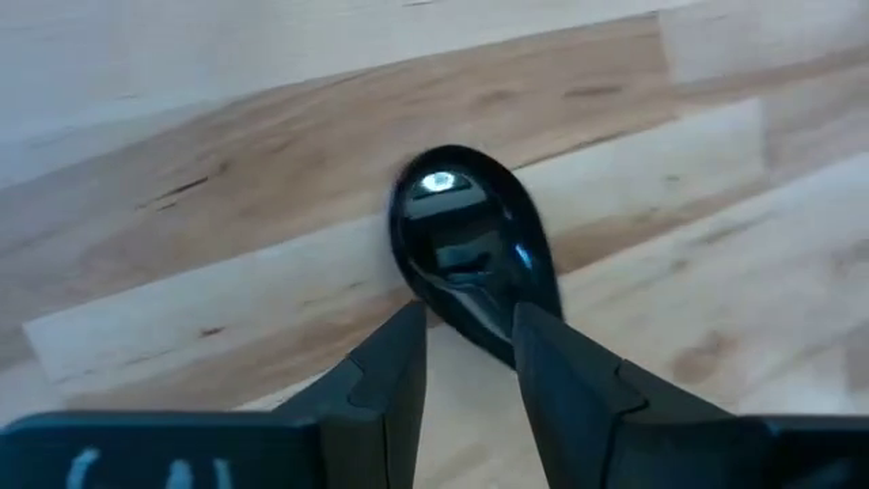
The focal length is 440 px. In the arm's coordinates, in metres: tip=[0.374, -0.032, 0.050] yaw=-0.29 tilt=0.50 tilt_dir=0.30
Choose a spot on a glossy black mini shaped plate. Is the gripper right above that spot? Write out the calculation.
Glossy black mini shaped plate: at (471, 253)
Where the gripper would land: (414, 295)
Offset right in the image ≈ 0.015 m
Offset up in the image ≈ 0.015 m
Image right, in the arm's axes = (cos(yaw), sin(yaw)) = (cos(-0.29), sin(-0.29)) = (0.958, -0.286)
Image up, in the arm's axes = (-sin(yaw), cos(yaw)) = (0.286, 0.958)
Move = offset right × image right + offset up × image up = 0.015 × (0.958, -0.286) + 0.015 × (0.286, 0.958) = (0.019, 0.010) m
Goal = tip + move = (0.374, -0.032) + (0.019, 0.010) = (0.393, -0.022) m
Distance to move = √(0.019² + 0.010²) = 0.021 m
Lined up (within 0.02 m)? 0.021 ≥ 0.02, so no
